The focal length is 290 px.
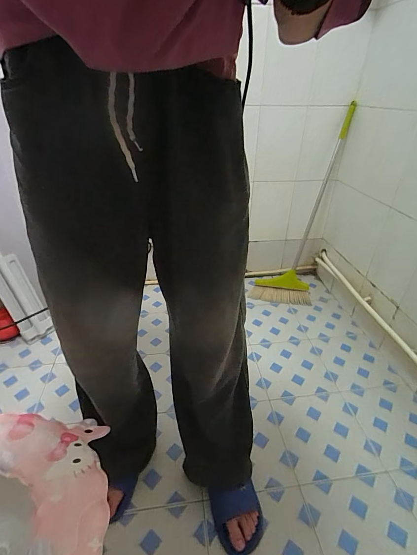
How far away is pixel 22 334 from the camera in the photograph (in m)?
1.177

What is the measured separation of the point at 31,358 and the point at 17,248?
425 millimetres

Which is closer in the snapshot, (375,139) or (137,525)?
(137,525)

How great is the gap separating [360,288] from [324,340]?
27.3cm

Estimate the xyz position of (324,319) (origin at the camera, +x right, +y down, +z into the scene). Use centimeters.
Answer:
(52.0, 19.0, 131.5)

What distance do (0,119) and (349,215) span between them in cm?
139.8

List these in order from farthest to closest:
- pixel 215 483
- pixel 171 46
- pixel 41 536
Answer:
pixel 215 483
pixel 41 536
pixel 171 46

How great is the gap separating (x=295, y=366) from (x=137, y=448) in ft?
2.053

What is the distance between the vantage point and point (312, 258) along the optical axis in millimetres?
1592

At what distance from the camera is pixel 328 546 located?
66.1 centimetres

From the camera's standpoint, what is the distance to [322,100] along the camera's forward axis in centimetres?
122.4

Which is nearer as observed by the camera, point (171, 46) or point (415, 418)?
point (171, 46)

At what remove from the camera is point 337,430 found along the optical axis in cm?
89.1

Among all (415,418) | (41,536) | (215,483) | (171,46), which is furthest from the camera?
(415,418)

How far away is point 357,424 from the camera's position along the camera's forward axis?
3.007 ft

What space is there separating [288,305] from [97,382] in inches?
39.43

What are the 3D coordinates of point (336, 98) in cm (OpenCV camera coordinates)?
(52.5, -73.6, 120.1)

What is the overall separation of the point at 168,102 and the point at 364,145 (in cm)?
107.1

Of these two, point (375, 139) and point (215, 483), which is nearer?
point (215, 483)

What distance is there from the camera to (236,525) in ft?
2.215

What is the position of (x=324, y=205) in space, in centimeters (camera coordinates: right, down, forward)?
(59.6, -37.0, 150.9)

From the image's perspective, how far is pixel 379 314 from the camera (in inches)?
44.11

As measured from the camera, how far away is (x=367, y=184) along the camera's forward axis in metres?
1.165
